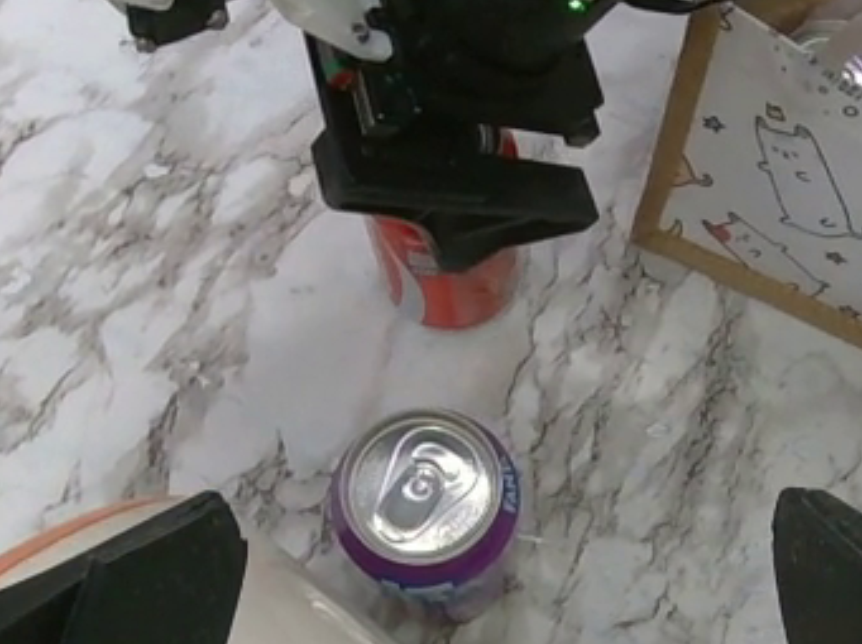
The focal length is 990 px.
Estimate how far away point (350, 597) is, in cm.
43.0
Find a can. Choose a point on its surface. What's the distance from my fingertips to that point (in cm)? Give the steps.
Where the fingertips would meet: pixel (504, 513), depth: about 14.9 cm
Can: pixel (428, 483), depth: about 33.2 cm
Forward = object depth - fingertip depth = 33.2 - 14.9 = 18.3 cm
Right of the fingertips: about -3.4 cm
Down from the fingertips: about 1.3 cm
Distance = sqrt(forward^2 + right^2 + down^2) = sqrt(18.3^2 + (-3.4)^2 + 1.3^2) = 18.7 cm
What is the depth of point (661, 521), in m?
0.445
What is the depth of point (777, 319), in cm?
48.1
